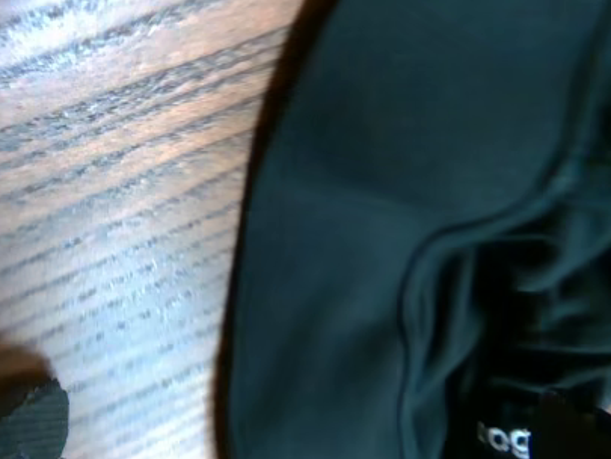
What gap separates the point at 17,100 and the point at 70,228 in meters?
0.02

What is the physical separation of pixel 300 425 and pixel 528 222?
0.271 ft

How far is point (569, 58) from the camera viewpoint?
115 mm

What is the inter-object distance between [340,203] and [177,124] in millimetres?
39

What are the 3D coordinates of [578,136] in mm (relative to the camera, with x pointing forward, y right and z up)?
(125, 70, 24)

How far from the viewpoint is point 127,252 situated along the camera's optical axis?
94 millimetres

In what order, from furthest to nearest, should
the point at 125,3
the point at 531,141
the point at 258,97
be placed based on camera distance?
1. the point at 531,141
2. the point at 258,97
3. the point at 125,3

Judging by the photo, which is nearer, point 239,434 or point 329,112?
point 329,112

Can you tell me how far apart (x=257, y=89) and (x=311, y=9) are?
0.061 feet

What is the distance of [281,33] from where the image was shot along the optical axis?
0.09 meters

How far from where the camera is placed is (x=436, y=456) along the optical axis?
0.17 metres

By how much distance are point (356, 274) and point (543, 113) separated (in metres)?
0.06

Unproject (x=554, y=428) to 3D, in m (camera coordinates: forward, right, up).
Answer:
(0.087, 0.044, -0.035)

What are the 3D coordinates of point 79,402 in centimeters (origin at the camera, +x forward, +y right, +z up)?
(10.2, -4.7, -3.6)

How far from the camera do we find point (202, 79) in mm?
88

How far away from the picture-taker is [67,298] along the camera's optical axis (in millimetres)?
90

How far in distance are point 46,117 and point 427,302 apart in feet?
0.35

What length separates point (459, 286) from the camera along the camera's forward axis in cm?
14.2

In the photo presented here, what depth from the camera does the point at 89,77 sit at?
0.08 metres

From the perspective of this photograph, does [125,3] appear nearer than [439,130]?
Yes

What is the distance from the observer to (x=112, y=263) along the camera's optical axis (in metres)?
0.09

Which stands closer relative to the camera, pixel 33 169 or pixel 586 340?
pixel 33 169

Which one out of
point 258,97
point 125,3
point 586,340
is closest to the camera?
point 125,3
